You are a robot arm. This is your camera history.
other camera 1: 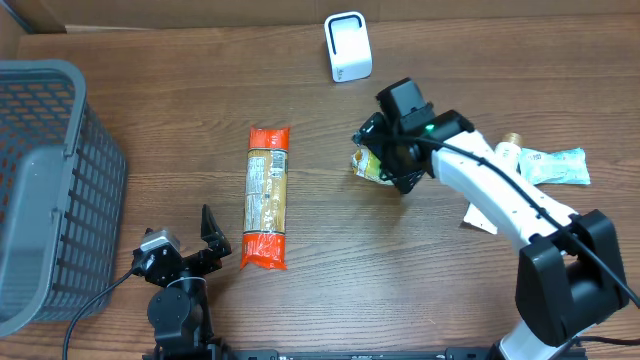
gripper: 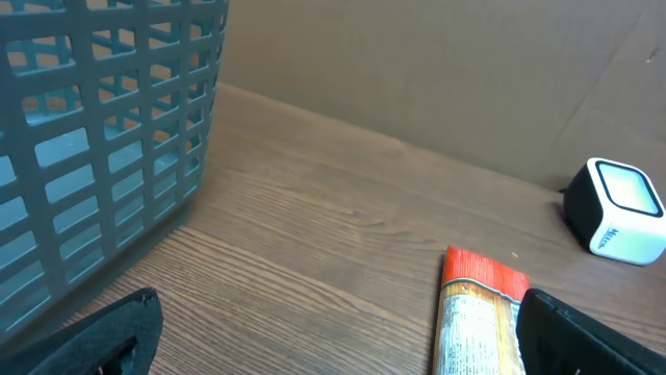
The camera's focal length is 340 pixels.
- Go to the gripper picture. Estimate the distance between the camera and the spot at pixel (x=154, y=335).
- Around 0.094 m
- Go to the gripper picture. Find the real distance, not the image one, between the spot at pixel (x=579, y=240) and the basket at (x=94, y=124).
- Around 0.549 m
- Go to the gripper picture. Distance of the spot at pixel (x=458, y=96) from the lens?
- Around 0.552 m
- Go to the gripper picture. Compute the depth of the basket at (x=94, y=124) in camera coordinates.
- Around 0.177 m
